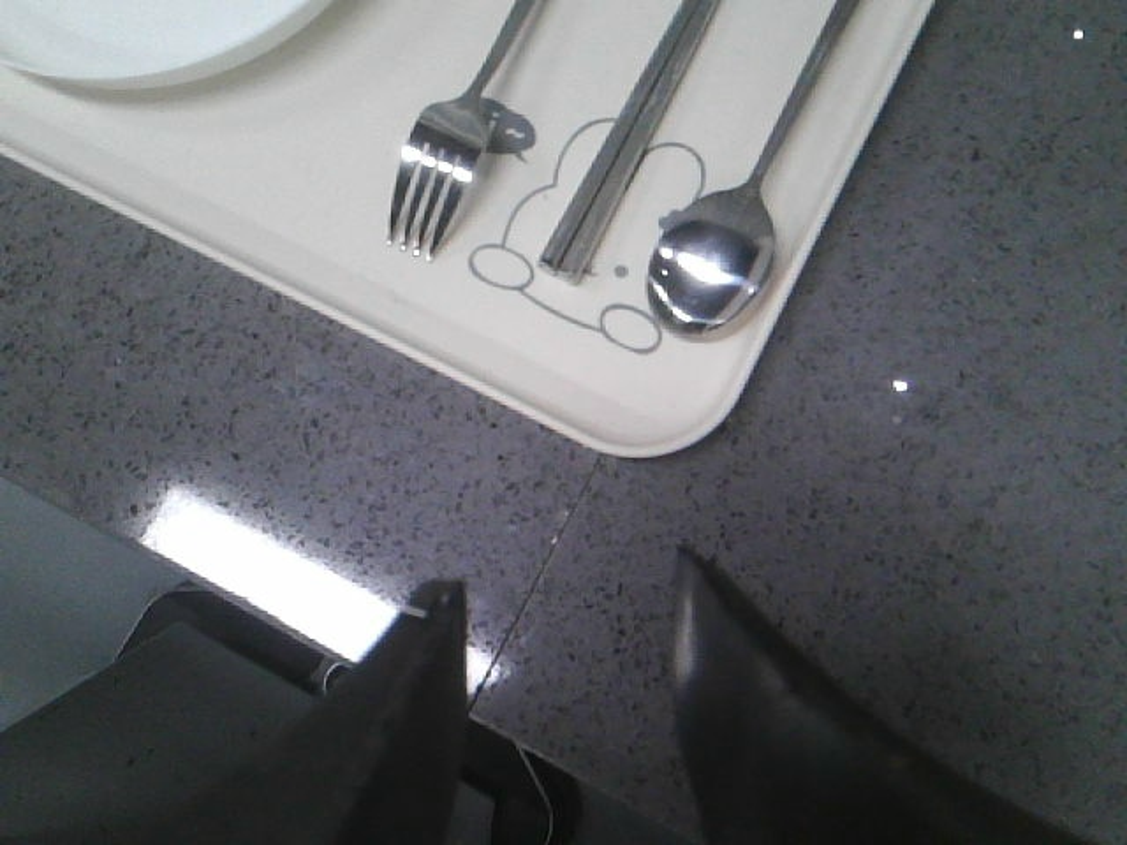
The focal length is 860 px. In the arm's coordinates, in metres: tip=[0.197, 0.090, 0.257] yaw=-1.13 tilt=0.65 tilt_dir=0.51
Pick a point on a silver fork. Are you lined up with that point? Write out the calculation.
Silver fork: at (442, 161)
Spot straight below the gripper: (606, 653)
Error right in the picture ≈ -0.048 m
Error up in the picture ≈ 0.158 m
Picture right, in the arm's axes = (cos(yaw), sin(yaw)) = (cos(-1.13), sin(-1.13)) = (0.427, -0.904)
Picture up, in the arm's axes = (-sin(yaw), cos(yaw)) = (0.904, 0.427)
Move = error right × picture right + error up × picture up = -0.048 × (0.427, -0.904) + 0.158 × (0.904, 0.427) = (0.122, 0.111) m
Target = tip + move = (0.197, 0.090) + (0.122, 0.111) = (0.319, 0.201) m
Length of the move = √(0.122² + 0.111²) = 0.165 m
Lined up (within 0.02 m)? 0.165 ≥ 0.02, so no
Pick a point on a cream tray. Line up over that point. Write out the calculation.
Cream tray: at (265, 192)
Spot straight below the gripper: (606, 653)
Error right in the picture ≈ -0.109 m
Error up in the picture ≈ 0.151 m
Picture right, in the arm's axes = (cos(yaw), sin(yaw)) = (cos(-1.13), sin(-1.13)) = (0.427, -0.904)
Picture up, in the arm's axes = (-sin(yaw), cos(yaw)) = (0.904, 0.427)
Move = error right × picture right + error up × picture up = -0.109 × (0.427, -0.904) + 0.151 × (0.904, 0.427) = (0.090, 0.163) m
Target = tip + move = (0.197, 0.090) + (0.090, 0.163) = (0.287, 0.253) m
Length of the move = √(0.090² + 0.163²) = 0.186 m
Lined up before the move (within 0.02 m)? 0.186 ≥ 0.02, so no
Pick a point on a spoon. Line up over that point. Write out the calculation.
Spoon: at (714, 268)
Spot straight below the gripper: (606, 653)
Error right in the picture ≈ 0.038 m
Error up in the picture ≈ 0.115 m
Picture right, in the arm's axes = (cos(yaw), sin(yaw)) = (cos(-1.13), sin(-1.13)) = (0.427, -0.904)
Picture up, in the arm's axes = (-sin(yaw), cos(yaw)) = (0.904, 0.427)
Move = error right × picture right + error up × picture up = 0.038 × (0.427, -0.904) + 0.115 × (0.904, 0.427) = (0.120, 0.015) m
Target = tip + move = (0.197, 0.090) + (0.120, 0.015) = (0.317, 0.105) m
Length of the move = √(0.120² + 0.015²) = 0.121 m
Lined up before the move (within 0.02 m)? 0.121 ≥ 0.02, so no
